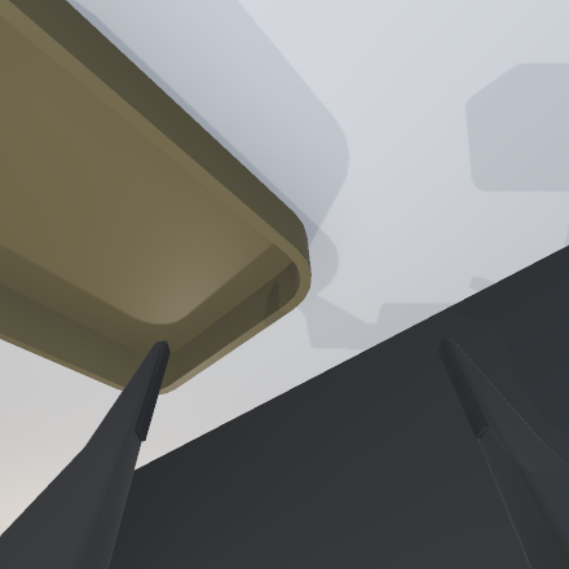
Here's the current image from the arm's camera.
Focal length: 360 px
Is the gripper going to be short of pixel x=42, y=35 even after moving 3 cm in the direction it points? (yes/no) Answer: Yes.
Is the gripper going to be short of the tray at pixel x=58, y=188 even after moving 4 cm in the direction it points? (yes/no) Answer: Yes.
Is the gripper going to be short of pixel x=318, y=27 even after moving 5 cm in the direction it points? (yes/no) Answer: Yes.
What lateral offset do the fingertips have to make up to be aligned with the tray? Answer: Left 11.8 cm.
